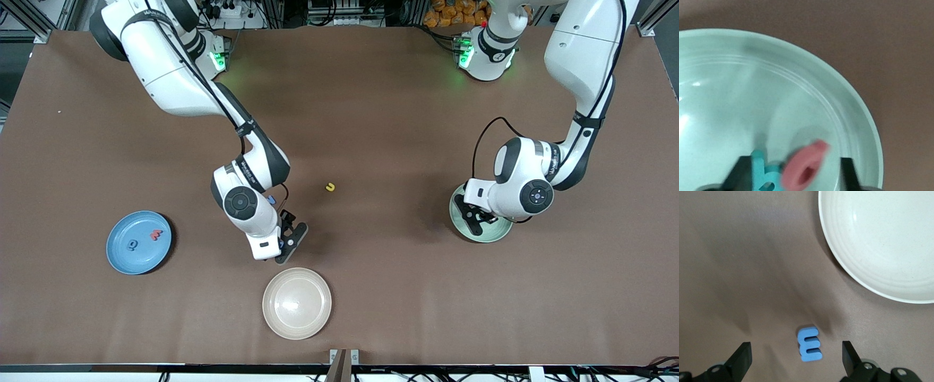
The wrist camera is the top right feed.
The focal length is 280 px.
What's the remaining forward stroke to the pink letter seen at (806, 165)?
10 mm
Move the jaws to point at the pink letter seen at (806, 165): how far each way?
right 6 mm; up 5 mm
